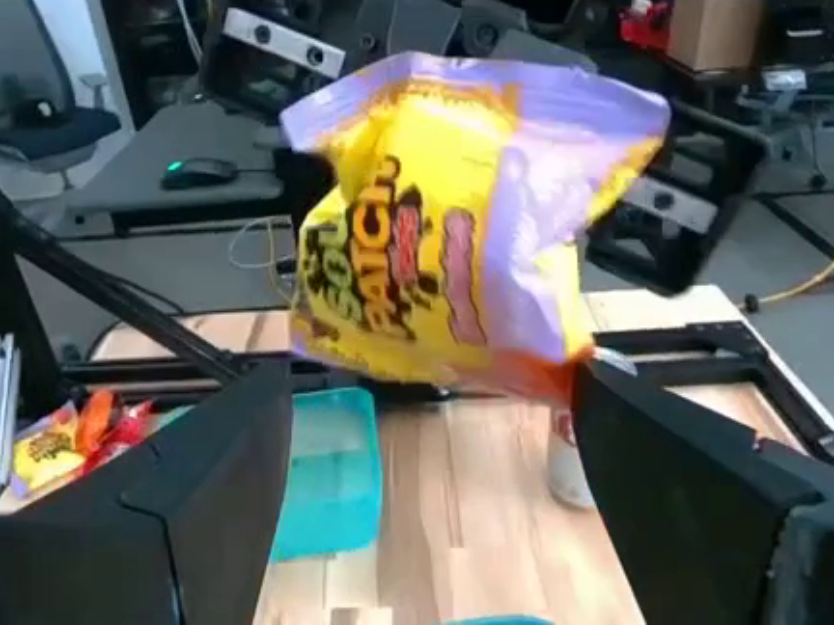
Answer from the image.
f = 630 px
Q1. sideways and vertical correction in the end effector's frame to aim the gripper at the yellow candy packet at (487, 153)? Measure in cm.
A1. You'd move 0.7 centimetres right and 3.8 centimetres up.

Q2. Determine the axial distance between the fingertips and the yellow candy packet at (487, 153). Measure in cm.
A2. Estimated 1.1 centimetres.

